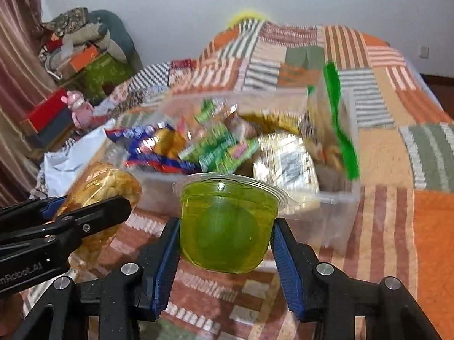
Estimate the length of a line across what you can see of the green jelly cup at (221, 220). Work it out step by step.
Actual span ≈ 4.5 cm
Opposite edges: (181, 206), (270, 238)
Apparent span = √((270 - 181)² + (238 - 206)²) = 95 px
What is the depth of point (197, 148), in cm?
22.2
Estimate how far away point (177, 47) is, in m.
1.54
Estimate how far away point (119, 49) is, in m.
1.43
